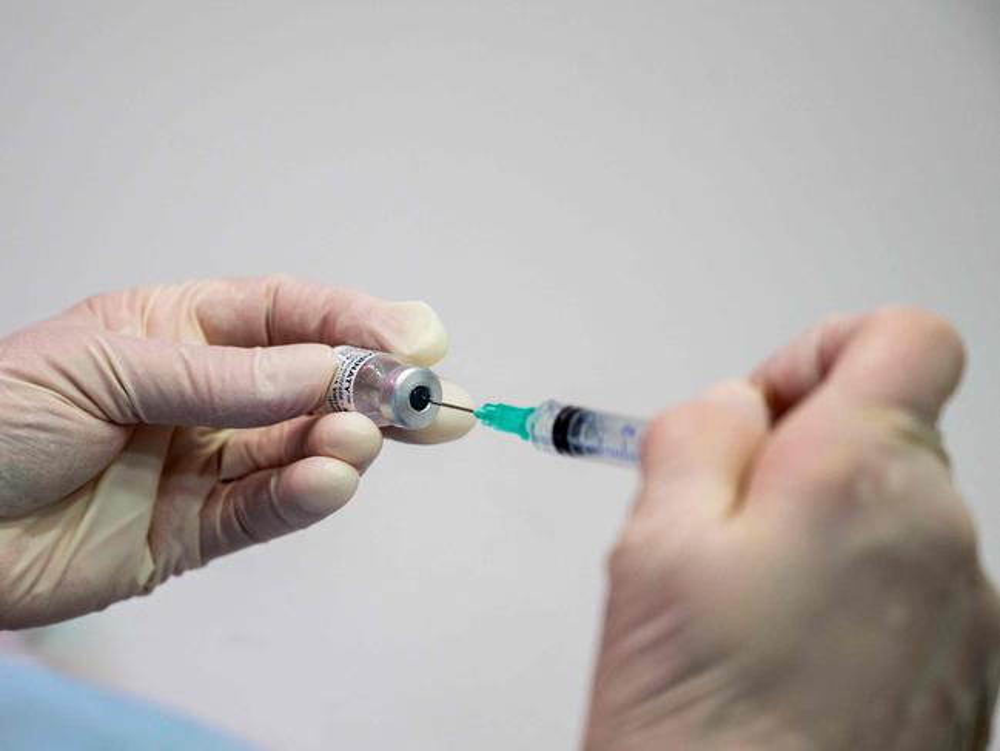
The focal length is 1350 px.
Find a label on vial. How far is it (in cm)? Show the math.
Position in the image: (345, 377)
Edge pixels: (336, 410), (355, 347)
Size in the image = √((355 - 336)² + (410 - 347)²) = 66 px
True size ≈ 1.6 cm
Depth = focal length × true size / size in the image = 1350 × 1.6 / 66 = 32.7 cm
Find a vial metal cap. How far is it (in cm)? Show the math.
Position in the image: (410, 397)
Edge pixels: (399, 424), (421, 367)
Size in the image = √((421 - 399)² + (424 - 367)²) = 61 px
True size ≈ 1.5 cm
Depth = focal length × true size / size in the image = 1350 × 1.5 / 61 = 33.2 cm
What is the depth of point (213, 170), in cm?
44.8
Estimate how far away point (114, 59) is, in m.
0.456
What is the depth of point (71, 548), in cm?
35.6
